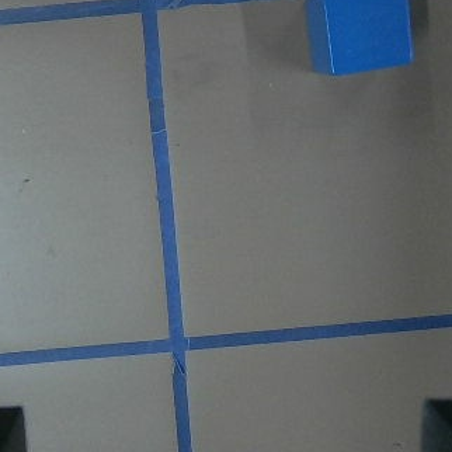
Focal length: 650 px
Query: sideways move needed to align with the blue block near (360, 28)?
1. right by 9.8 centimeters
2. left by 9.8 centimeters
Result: 1
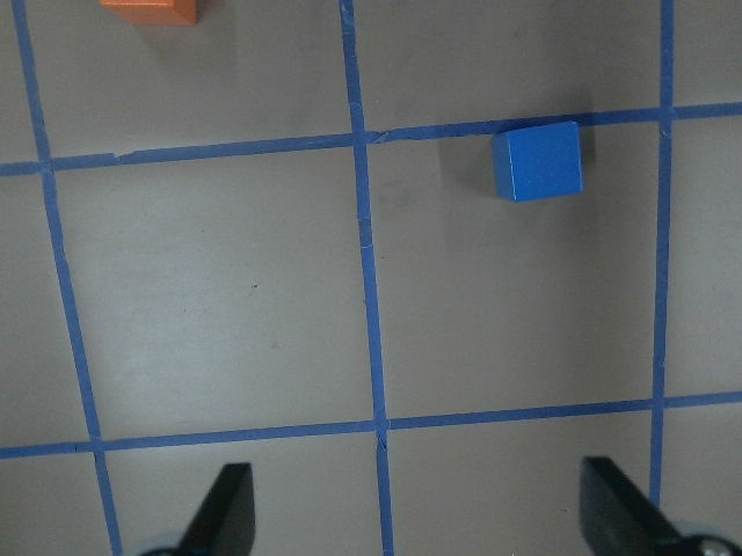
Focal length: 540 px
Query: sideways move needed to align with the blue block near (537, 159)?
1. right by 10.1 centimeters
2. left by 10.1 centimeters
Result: 1
